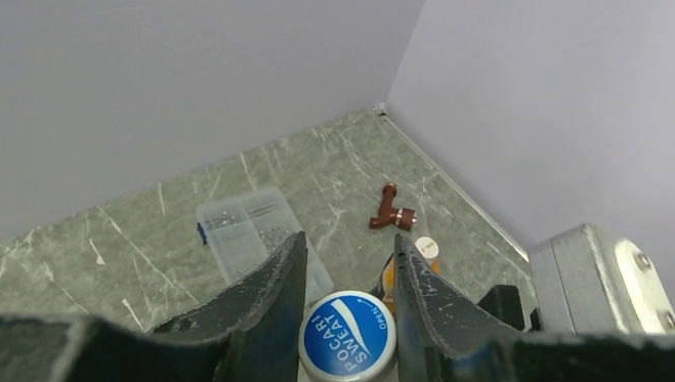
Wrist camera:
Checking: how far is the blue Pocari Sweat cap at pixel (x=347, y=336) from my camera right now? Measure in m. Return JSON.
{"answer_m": 0.127}
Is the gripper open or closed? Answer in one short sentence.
The gripper is open, with a clear gap between its two fingers.
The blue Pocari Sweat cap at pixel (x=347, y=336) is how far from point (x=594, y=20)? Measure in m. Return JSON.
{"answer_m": 0.694}
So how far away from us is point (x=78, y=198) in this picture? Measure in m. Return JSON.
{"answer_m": 0.656}
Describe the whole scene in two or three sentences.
A dark two-fingered gripper reaches over a grey-green marbled surface with plain grey walls behind it, and a round blue and white cap sits between its fingertips. Further back are a clear plastic case with compartments holding small parts and a reddish-brown branched pipe fitting. Part of an orange object with a pale round top shows behind the right finger, and a grey metal box-like object is at the right edge.
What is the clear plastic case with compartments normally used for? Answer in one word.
Storage
